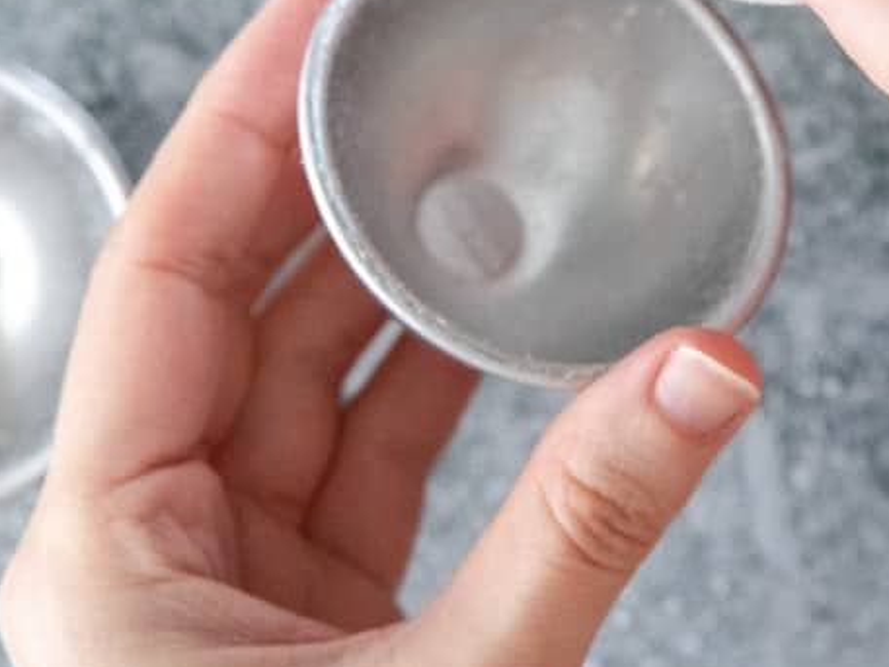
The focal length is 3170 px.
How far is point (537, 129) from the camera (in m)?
0.425
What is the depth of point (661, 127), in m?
0.422
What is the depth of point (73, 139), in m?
0.451
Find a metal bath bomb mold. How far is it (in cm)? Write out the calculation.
Pixel: (542, 145)
Edge pixels: (332, 4), (761, 295)
Apparent size = √((761 − 332)² + (295 − 4)²) = 518 px
Real size ≈ 6.8 cm
Depth = focal length × real size / apparent size = 3170 × 6.8 / 518 = 41.6 cm
